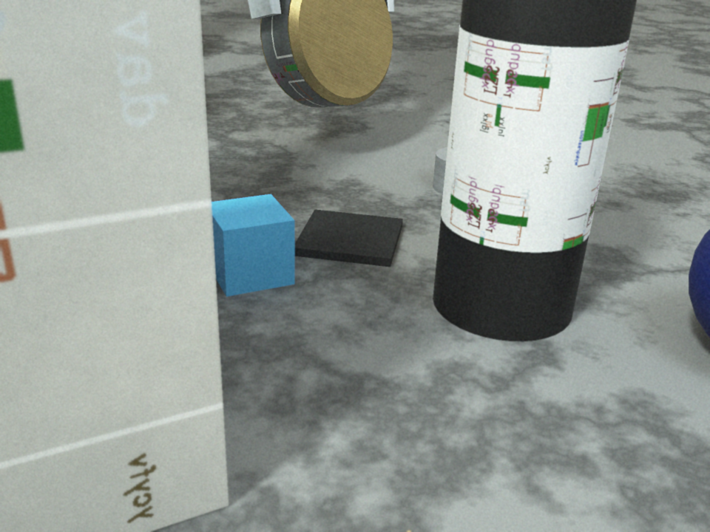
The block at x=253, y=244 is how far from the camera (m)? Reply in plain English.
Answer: Its depth is about 0.312 m.
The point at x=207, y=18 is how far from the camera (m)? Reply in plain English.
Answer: Its depth is about 0.921 m.
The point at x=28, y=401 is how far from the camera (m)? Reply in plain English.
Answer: Its depth is about 0.168 m.
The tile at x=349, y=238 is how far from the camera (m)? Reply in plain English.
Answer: Its depth is about 0.363 m.
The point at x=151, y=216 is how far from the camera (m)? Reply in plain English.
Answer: Its depth is about 0.163 m.
